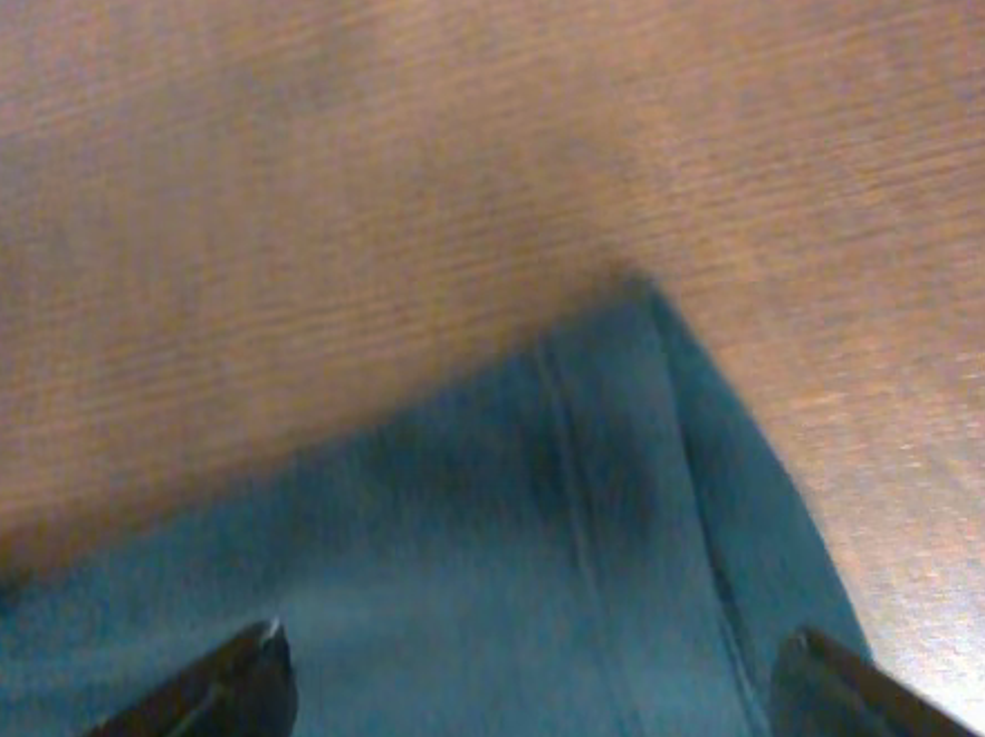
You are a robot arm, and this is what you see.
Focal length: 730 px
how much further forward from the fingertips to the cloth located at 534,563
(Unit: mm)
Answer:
50 millimeters or so.
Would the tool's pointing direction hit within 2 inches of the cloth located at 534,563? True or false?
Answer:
true
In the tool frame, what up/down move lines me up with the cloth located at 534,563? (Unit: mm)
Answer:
Go 23 millimeters down.
